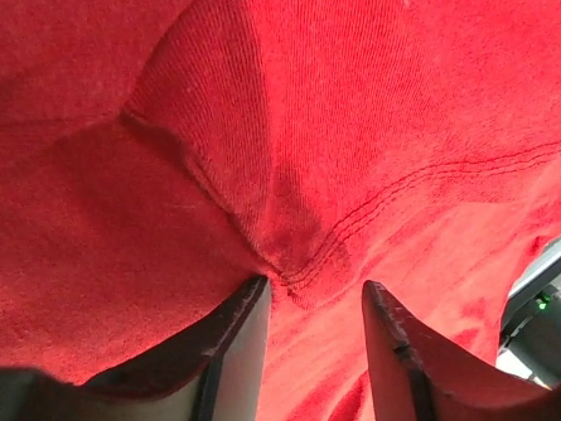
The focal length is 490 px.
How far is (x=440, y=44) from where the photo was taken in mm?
118

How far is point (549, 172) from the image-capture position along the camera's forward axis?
0.23m

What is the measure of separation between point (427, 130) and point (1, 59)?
103 millimetres

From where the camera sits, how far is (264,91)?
3.85 inches

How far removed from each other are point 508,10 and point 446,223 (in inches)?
3.66

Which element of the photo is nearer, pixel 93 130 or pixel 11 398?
pixel 11 398

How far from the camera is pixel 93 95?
0.07 m

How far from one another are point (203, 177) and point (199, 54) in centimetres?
2.7

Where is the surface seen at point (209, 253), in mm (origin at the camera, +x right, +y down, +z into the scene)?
(-17, 11, 122)

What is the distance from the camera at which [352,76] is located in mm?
110

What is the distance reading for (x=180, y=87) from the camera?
0.09 m

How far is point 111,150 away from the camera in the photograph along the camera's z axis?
9.0 cm

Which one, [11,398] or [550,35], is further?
[550,35]

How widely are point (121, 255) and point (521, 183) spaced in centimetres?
14.6

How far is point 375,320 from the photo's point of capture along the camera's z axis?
4.60 inches

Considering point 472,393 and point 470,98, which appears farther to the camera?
point 470,98

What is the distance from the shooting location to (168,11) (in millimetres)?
75

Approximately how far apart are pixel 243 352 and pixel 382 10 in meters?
0.08

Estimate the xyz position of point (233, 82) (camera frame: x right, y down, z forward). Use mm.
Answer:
(-8, -23, 92)

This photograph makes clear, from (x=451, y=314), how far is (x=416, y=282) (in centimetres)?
7.4

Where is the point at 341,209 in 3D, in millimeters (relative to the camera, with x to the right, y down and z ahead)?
(17, 0, 137)

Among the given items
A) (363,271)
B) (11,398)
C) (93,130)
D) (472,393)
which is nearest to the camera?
(11,398)

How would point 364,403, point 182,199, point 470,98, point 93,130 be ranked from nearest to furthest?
point 93,130, point 182,199, point 470,98, point 364,403
